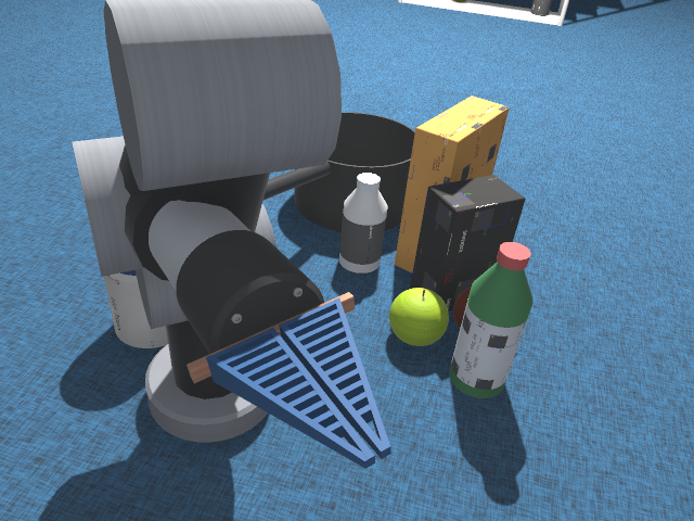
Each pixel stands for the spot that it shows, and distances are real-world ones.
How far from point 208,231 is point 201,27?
111 millimetres

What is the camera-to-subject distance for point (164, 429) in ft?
1.884

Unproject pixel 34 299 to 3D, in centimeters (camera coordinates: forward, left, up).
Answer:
(71.9, 38.7, -4.8)

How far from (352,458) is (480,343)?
39.5 centimetres

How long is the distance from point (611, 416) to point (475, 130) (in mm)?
366

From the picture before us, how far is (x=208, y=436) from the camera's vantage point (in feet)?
1.847

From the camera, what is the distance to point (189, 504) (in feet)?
1.703

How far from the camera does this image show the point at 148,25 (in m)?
0.285

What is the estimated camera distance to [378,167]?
828mm

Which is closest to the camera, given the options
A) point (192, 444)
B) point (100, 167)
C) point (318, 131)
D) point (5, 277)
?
point (318, 131)

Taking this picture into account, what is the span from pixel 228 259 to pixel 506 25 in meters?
2.009

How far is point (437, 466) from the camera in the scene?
57.1 cm

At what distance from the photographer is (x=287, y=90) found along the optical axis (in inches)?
12.11

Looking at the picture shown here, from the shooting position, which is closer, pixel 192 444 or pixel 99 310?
pixel 192 444

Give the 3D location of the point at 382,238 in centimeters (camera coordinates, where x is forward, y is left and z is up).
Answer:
(79.8, -4.8, 3.1)

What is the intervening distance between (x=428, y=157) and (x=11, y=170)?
0.703m

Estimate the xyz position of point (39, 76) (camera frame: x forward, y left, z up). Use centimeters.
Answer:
(131.0, 69.3, 41.4)

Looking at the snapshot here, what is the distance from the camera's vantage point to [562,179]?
43.19 inches

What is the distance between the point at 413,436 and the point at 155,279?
12.15 inches

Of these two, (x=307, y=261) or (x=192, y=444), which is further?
(x=307, y=261)

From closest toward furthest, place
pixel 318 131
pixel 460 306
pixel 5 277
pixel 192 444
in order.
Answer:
pixel 318 131, pixel 192 444, pixel 460 306, pixel 5 277

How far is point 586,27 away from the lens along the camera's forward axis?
209.6 cm

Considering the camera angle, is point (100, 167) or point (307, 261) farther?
point (307, 261)
